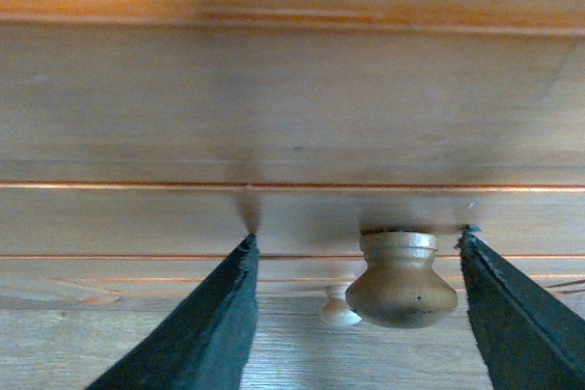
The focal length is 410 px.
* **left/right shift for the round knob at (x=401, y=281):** 1.0 cm to the right
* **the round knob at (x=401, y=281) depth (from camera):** 9.0 cm
